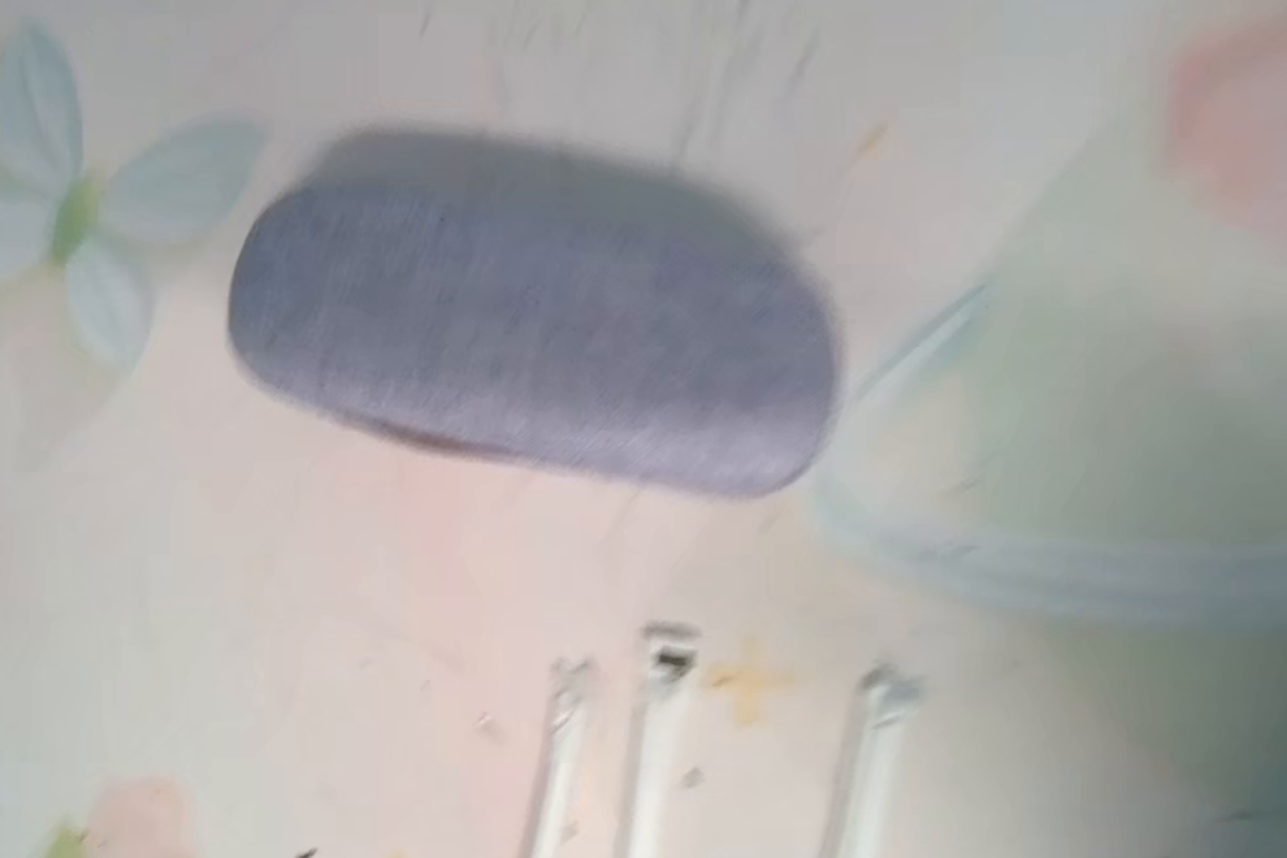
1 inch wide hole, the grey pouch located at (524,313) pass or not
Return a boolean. False
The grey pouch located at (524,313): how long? 15.9 centimetres.
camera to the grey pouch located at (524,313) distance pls 21.7 centimetres.
